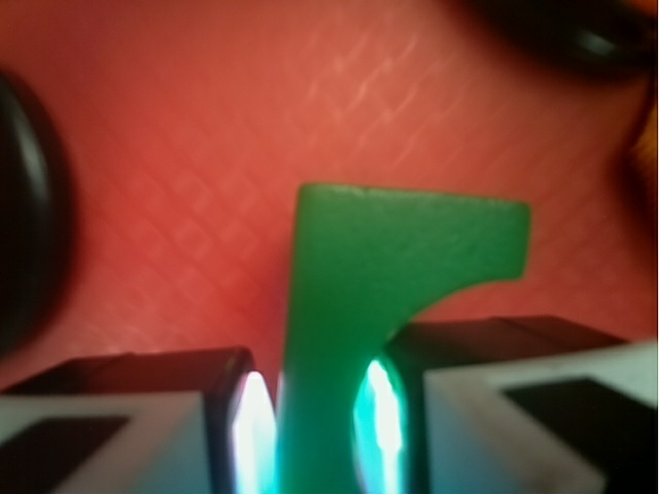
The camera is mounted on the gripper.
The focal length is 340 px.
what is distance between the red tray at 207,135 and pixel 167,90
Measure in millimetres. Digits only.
14
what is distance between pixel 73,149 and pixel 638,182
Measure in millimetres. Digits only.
142
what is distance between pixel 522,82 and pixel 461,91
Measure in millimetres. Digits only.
15
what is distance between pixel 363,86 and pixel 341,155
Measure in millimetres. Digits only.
17
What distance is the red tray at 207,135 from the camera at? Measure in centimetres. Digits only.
7.8
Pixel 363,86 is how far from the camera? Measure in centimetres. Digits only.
7.7
